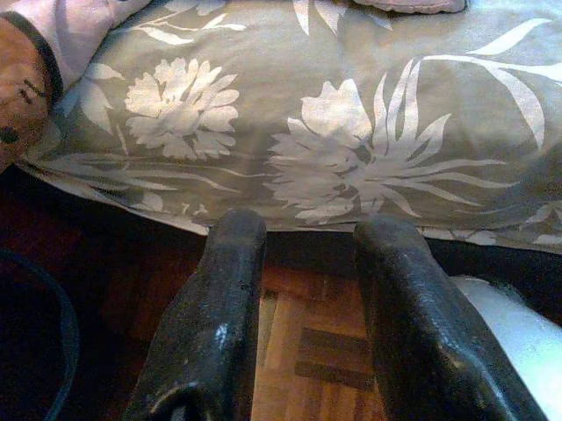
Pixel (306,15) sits 27 centimeters from the camera.
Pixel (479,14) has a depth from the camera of 25 centimeters.
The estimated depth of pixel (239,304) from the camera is 6 centimeters.
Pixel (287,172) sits 31 centimeters from the camera.
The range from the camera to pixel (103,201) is 43 centimeters.
